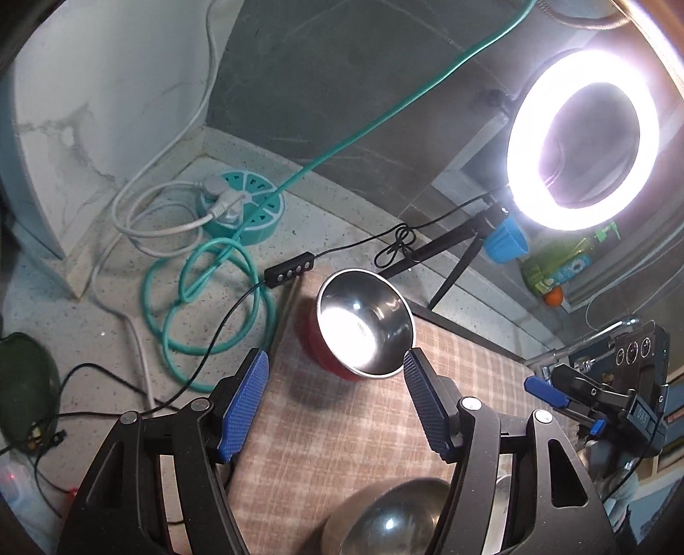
Operator: What's the distance to the green bottle at [556, 265] from the camera position?
Robot: ~43.3 centimetres
Operator: between pixel [414, 124] and the checked cloth at [342, 427] which is further from camera
Robot: Pixel [414, 124]
Operator: Please report the distance between the lens and pixel [522, 341].
Robot: ~55.0 centimetres
Operator: Assess if the teal power strip at [248, 205] is at a larger distance from the camera than pixel [551, 326].
Robot: No
Operator: How far is pixel [214, 320] from me, looking through this camera?
Robot: ~25.4 centimetres
